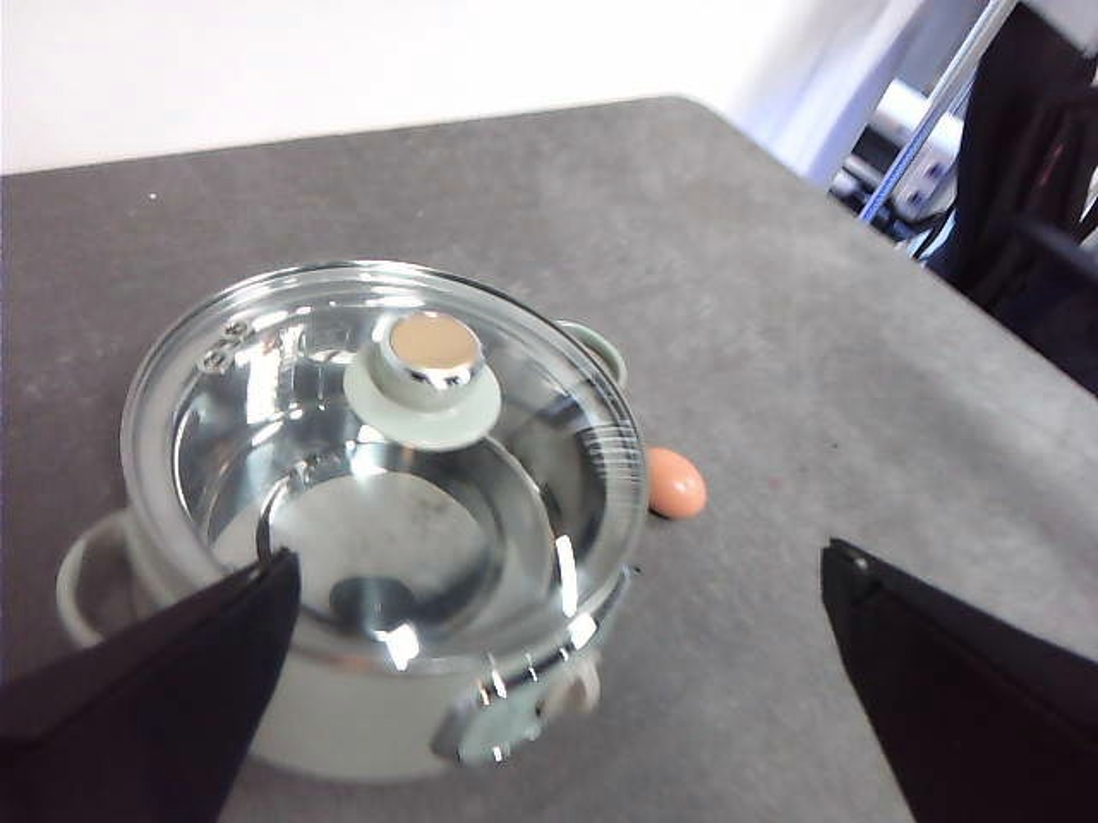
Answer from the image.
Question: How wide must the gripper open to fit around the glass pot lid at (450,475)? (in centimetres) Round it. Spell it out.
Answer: twenty-four centimetres

